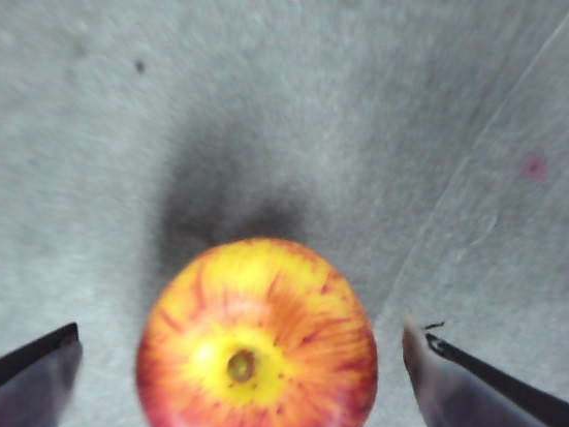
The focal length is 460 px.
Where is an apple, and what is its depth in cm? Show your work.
Position in the image: (255, 362)
Endpoints: (136, 359), (376, 362)
Apparent size = √((376 − 136)² + (362 − 359)²) = 240 px
Physical size ≈ 6.5 cm
Depth = focal length × physical size ÷ apparent size = 460 × 6.5 ÷ 240 = 12.5 cm
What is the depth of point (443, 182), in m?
0.185
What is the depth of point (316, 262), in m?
0.131
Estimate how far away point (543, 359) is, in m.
0.185
